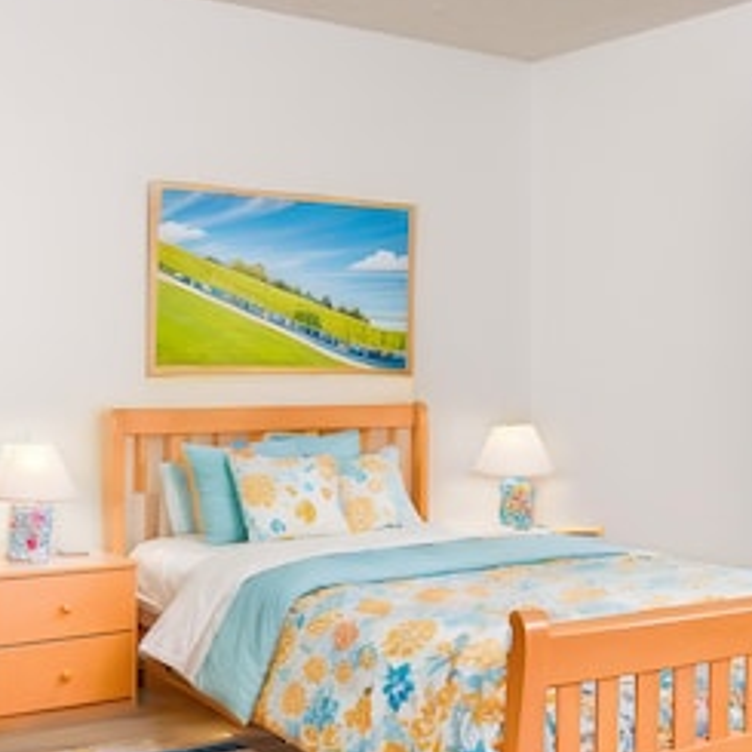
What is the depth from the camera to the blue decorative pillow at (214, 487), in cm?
429.9
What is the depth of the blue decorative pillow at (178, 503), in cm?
446.5
